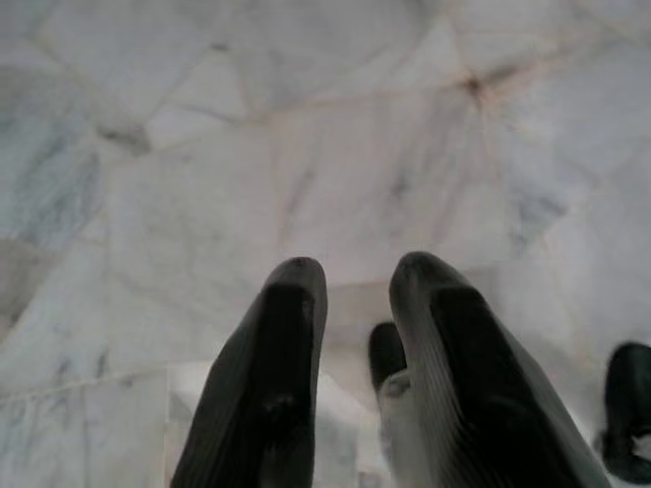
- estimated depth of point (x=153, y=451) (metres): 0.69
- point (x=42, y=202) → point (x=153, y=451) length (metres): 0.53
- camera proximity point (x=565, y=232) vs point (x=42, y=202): point (x=565, y=232)
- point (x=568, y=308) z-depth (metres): 0.64
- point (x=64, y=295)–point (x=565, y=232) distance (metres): 0.89
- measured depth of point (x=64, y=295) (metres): 0.77
